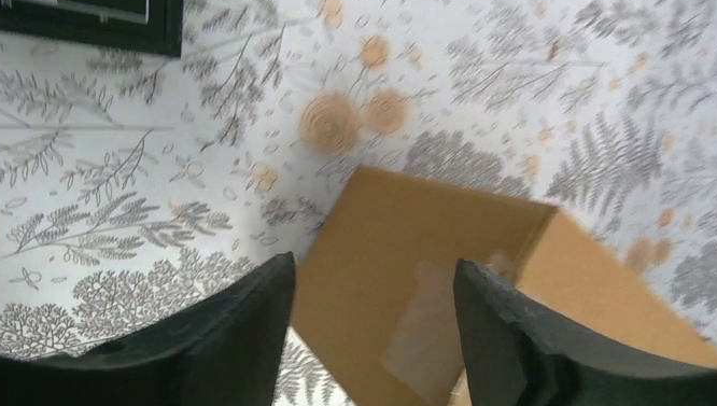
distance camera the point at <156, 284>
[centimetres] The depth is 27.2 centimetres.
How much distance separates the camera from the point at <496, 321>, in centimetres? Looks like 9.6 centimetres.
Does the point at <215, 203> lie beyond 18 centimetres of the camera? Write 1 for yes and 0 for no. 1
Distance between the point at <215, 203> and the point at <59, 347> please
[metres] It's about 0.114 metres.
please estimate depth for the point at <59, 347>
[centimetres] About 25.8 centimetres.
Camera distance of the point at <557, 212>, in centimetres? Depth: 17.0 centimetres.
